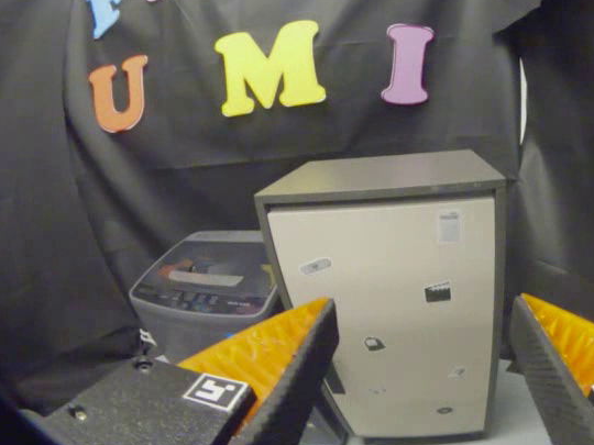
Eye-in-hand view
Estimate how far from the lens pixel column 410, row 68 is.
A) 558 mm
B) 358 mm
Answer: A)
Pixel column 303, row 52 to pixel column 432, row 89, how far?
A) 259 mm
B) 138 mm
Answer: A)
Tell me the distance from the camera to pixel column 473, row 369.
A) 382 mm
B) 557 mm
Answer: A)
How far away from the viewer does pixel column 270, row 90 sit?
A) 632 mm
B) 1783 mm
C) 1061 mm
D) 2995 mm
Answer: A)
